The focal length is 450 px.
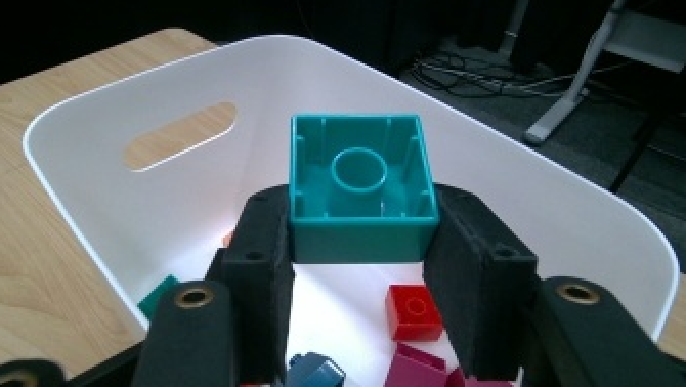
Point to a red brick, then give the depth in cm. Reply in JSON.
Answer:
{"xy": [414, 312], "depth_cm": 28.8}

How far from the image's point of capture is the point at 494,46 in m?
2.062

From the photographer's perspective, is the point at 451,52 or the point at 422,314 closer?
the point at 422,314

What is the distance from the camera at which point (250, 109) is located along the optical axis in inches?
12.19

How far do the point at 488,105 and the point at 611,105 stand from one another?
51.5cm

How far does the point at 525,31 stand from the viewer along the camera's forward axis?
6.114 ft

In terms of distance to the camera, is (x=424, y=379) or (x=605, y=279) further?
(x=424, y=379)

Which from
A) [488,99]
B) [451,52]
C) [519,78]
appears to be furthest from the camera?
[451,52]

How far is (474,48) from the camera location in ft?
6.873

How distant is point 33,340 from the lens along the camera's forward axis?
10.89 inches

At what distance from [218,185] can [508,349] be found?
0.277 meters

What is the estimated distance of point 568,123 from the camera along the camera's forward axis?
5.594 feet

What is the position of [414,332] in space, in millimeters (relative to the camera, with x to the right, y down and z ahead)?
(45, 89, 287)

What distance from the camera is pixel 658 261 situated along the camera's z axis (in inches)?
7.16

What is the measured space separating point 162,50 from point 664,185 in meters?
1.588

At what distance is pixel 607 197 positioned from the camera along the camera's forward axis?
0.657 ft

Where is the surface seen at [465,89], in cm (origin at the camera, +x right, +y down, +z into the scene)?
(49.8, -42.6, 183.1)

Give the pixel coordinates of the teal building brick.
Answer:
(361, 189)

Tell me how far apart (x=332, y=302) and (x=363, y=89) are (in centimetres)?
14.8
